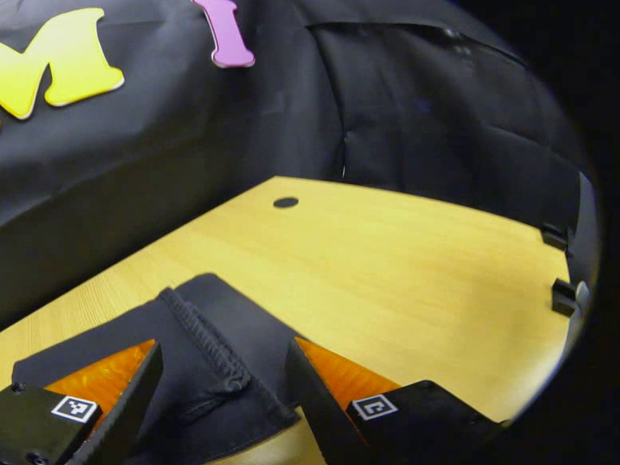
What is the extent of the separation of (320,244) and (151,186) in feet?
1.078

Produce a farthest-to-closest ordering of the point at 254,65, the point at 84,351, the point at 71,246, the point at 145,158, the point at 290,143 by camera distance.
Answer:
the point at 290,143, the point at 254,65, the point at 145,158, the point at 71,246, the point at 84,351

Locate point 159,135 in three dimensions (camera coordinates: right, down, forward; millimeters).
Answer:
(-258, -212, 378)

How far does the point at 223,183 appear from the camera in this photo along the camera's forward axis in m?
0.549

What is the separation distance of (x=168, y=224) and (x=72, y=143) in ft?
0.894

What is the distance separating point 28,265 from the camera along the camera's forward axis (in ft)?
0.717

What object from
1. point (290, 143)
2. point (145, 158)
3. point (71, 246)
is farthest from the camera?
point (290, 143)

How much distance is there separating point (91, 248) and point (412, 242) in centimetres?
56.3

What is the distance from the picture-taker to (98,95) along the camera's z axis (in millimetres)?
254

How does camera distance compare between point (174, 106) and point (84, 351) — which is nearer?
point (84, 351)

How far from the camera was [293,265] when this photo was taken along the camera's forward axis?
14.57 inches

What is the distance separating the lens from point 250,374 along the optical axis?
0.185 meters

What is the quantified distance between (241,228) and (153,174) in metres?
0.205

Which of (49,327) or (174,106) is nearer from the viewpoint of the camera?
(49,327)

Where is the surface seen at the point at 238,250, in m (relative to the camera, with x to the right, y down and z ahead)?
(-0.114, 0.034, 0.400)

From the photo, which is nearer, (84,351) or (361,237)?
(84,351)

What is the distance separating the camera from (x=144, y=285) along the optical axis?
0.312m

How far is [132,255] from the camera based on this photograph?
38.6 centimetres

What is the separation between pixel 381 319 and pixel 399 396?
8.27 inches

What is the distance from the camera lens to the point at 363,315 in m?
0.280

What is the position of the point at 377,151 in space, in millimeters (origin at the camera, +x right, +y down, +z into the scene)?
(264, -328, 873)

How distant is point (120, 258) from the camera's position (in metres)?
0.384

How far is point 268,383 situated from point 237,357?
0.139ft
